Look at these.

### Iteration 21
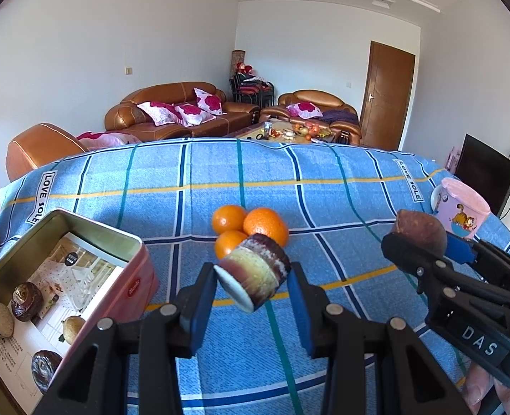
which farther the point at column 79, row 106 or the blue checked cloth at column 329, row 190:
the point at column 79, row 106

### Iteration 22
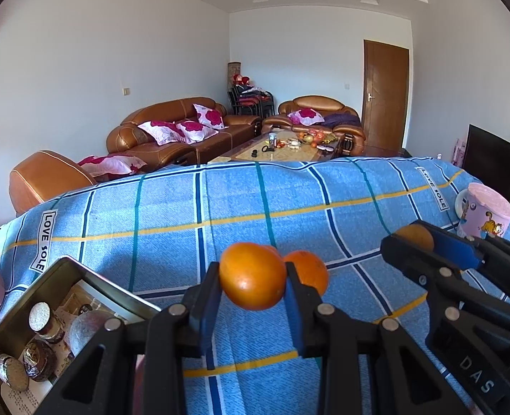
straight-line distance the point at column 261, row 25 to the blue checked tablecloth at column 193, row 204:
4563 millimetres

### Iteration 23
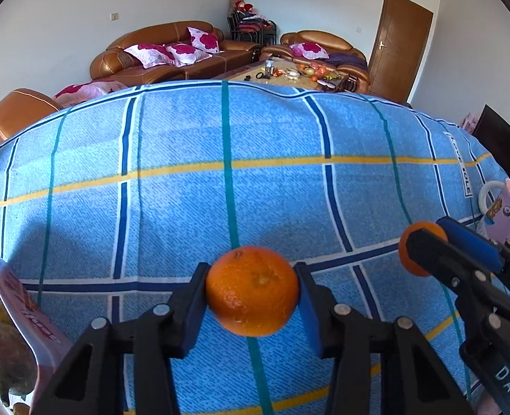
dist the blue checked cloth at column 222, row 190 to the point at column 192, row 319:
92 millimetres
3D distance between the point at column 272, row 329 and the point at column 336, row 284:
58 millimetres
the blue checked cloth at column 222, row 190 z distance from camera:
149 millimetres
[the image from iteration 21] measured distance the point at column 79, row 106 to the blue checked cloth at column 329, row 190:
2410 millimetres
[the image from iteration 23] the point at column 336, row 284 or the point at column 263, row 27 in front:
the point at column 336, row 284
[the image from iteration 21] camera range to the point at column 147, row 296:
151 millimetres
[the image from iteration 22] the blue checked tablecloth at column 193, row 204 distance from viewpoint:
248 millimetres
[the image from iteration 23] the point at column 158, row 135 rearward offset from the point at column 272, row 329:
58 millimetres
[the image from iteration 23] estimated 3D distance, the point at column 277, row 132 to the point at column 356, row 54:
3530 millimetres
